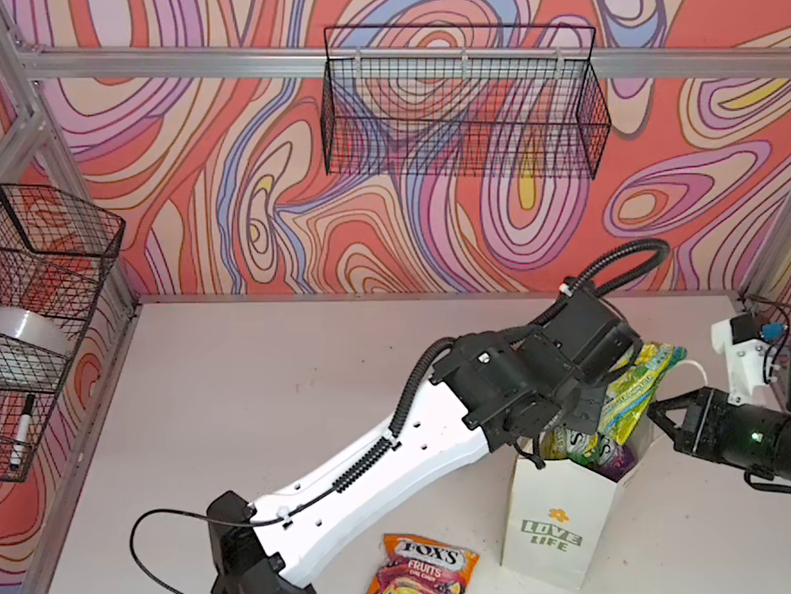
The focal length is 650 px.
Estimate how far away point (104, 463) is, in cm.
104.9
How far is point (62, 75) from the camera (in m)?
0.951
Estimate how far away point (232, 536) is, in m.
0.525
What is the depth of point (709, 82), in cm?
97.9
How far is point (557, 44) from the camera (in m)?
0.929
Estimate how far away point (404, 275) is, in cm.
125.8
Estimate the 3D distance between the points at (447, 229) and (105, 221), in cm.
56.7
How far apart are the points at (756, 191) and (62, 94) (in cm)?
112.0
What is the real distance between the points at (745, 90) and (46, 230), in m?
1.079
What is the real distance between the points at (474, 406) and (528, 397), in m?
0.041
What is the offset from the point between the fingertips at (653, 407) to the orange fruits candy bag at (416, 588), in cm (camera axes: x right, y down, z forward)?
-25.6, 24.4, 13.8
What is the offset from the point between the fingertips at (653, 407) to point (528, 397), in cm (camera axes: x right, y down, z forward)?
-17.5, -2.4, -22.4
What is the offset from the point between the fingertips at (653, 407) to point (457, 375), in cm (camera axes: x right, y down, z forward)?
-22.6, -4.0, -20.8
